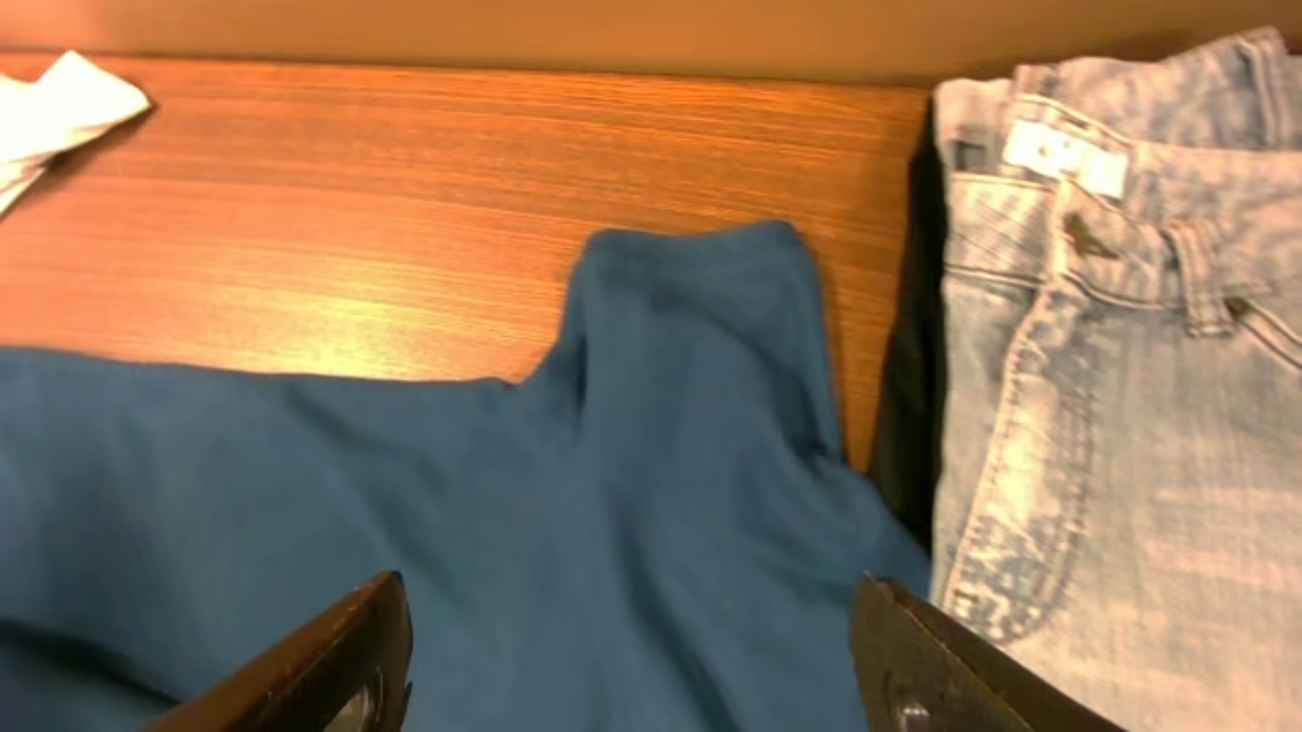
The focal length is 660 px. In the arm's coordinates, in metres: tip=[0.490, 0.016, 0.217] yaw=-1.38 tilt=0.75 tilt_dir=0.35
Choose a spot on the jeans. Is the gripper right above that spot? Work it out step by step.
Jeans: at (1119, 495)
Going straight down, the gripper lands at: (713, 585)
Offset right in the image: about 0.146 m
Offset up in the image: about 0.032 m
Image right, in the arm's axes = (cos(yaw), sin(yaw)) = (cos(-1.38), sin(-1.38)) = (0.190, -0.982)
Image up, in the arm's axes = (-sin(yaw), cos(yaw)) = (0.982, 0.190)
Move = offset right * image right + offset up * image up = 0.146 * (0.190, -0.982) + 0.032 * (0.982, 0.190) = (0.059, -0.137) m
Goal = tip + move = (0.490, 0.016) + (0.059, -0.137) = (0.549, -0.121) m
Length of the move = sqrt(0.059^2 + (-0.137)^2) = 0.149 m
Lined up (within 0.02 m)? 0.149 >= 0.02, so no
